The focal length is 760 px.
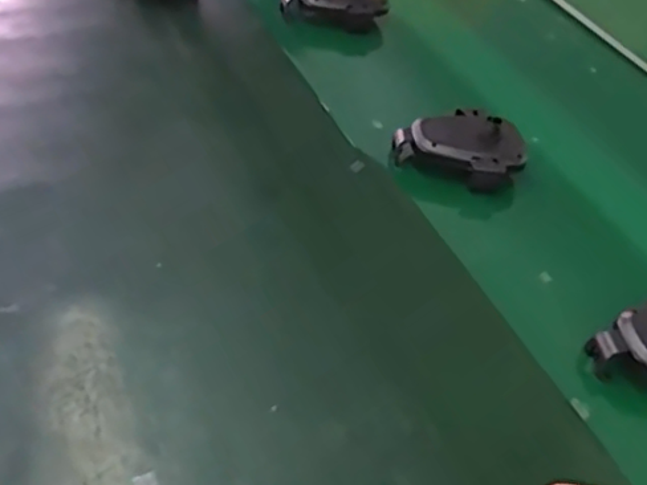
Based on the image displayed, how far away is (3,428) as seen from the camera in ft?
1.49

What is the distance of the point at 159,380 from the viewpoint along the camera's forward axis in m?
0.49

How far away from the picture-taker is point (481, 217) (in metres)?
0.66

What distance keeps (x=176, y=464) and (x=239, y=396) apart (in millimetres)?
56

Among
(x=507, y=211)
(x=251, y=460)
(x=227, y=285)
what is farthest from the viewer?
(x=507, y=211)

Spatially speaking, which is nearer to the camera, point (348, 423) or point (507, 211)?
point (348, 423)

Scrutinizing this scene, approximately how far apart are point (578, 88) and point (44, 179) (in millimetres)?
537

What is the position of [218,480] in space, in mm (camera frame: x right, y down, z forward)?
(-58, 132, 441)

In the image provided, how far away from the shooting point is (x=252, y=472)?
446 mm

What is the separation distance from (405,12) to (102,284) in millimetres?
918

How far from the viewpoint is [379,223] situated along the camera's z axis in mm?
586

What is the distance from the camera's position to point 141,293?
1.731 ft

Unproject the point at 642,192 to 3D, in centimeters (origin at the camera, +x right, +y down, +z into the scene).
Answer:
(30.2, -4.7, 70.0)

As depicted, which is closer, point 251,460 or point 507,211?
point 251,460

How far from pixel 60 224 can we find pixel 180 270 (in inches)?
3.99

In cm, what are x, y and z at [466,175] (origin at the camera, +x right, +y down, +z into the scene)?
(12.1, -5.7, 63.7)

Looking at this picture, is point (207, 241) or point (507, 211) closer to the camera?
point (207, 241)

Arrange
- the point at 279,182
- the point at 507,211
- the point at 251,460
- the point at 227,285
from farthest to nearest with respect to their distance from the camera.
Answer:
1. the point at 507,211
2. the point at 279,182
3. the point at 227,285
4. the point at 251,460

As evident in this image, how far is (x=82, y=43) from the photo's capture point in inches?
28.88

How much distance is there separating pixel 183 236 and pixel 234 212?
4.2cm

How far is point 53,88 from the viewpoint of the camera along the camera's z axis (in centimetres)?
67.8

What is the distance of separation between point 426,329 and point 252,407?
0.13 meters

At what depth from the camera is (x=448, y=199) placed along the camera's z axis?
666mm
